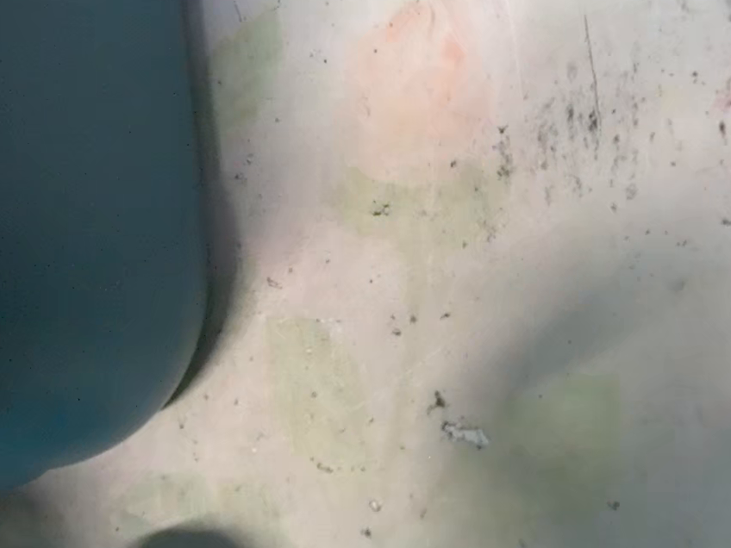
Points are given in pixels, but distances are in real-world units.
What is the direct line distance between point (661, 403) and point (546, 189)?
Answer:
approx. 0.051 m
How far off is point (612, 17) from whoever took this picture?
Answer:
approx. 0.126 m
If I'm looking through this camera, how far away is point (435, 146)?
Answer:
approx. 0.147 m
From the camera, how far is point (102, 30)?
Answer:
approx. 0.149 m
